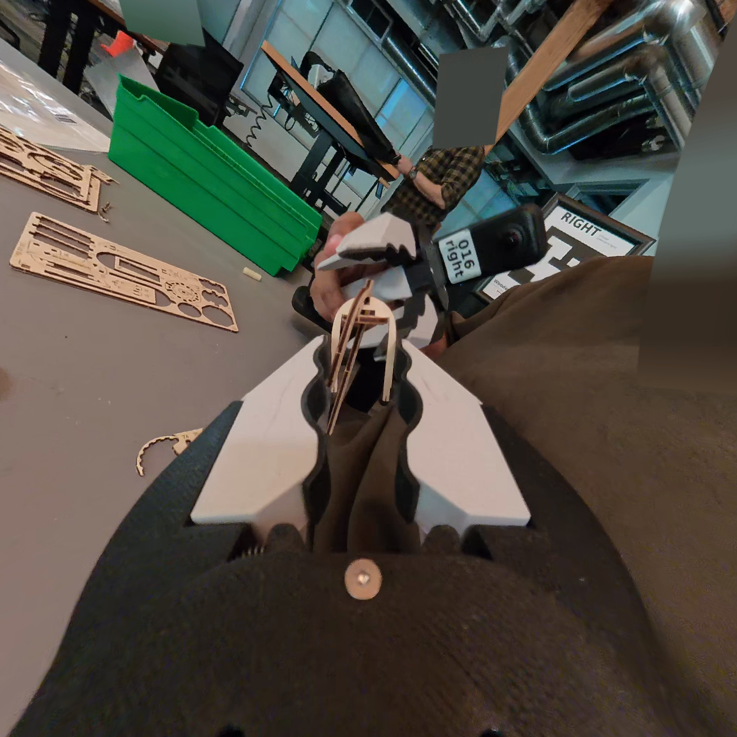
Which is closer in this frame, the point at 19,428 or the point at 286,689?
the point at 286,689

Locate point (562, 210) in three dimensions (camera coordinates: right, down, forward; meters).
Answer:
(0.476, -0.389, 0.761)

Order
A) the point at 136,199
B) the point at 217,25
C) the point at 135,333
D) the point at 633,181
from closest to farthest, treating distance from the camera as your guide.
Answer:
the point at 135,333 → the point at 136,199 → the point at 633,181 → the point at 217,25

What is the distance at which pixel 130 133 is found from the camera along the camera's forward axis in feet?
1.35

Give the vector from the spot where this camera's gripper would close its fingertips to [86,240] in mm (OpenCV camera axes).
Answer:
(-257, -102, 129)

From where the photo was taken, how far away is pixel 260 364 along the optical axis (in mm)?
324

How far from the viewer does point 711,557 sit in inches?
5.13

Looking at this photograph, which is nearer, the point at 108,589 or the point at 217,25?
the point at 108,589

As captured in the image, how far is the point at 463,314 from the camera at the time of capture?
86.4 centimetres

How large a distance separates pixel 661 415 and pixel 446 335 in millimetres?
268

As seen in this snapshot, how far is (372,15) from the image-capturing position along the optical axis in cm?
454.2

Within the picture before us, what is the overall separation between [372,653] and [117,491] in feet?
0.60

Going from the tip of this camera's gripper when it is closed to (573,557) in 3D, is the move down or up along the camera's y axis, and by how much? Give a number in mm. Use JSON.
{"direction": "down", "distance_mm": 49}

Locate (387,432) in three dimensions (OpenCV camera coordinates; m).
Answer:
(0.016, 0.051, 0.249)

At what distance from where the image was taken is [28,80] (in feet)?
1.45

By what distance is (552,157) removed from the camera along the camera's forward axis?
12.042 ft

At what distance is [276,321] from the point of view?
16.28 inches

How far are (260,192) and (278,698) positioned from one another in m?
0.52

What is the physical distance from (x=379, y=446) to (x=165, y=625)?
19.3 centimetres

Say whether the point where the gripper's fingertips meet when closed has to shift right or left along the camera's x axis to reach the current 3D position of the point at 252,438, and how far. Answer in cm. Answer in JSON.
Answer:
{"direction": "left", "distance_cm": 3.0}

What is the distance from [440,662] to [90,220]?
43.5cm

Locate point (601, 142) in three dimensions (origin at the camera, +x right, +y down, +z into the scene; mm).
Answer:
(2457, -2384, 3258)

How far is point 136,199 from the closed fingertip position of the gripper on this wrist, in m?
0.44

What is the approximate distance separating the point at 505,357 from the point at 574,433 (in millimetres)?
98

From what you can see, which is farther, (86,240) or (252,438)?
(86,240)

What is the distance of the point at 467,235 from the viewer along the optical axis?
0.26 meters

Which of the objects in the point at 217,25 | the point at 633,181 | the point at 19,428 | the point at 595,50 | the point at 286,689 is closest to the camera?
the point at 286,689
